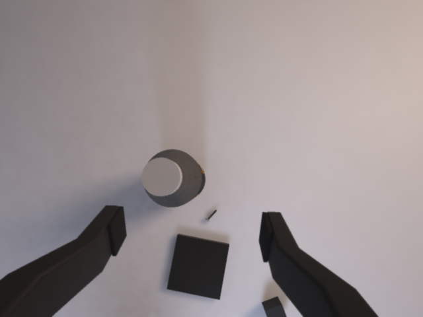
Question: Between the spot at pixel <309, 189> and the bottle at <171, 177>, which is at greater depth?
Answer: the spot at pixel <309, 189>

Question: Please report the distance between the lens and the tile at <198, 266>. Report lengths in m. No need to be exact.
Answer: 0.34 m

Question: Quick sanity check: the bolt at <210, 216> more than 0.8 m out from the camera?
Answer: no

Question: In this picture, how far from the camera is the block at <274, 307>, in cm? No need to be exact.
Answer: 32 cm

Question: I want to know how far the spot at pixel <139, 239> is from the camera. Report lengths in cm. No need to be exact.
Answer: 35 cm

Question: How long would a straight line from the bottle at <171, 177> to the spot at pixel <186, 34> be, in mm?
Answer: 273 mm

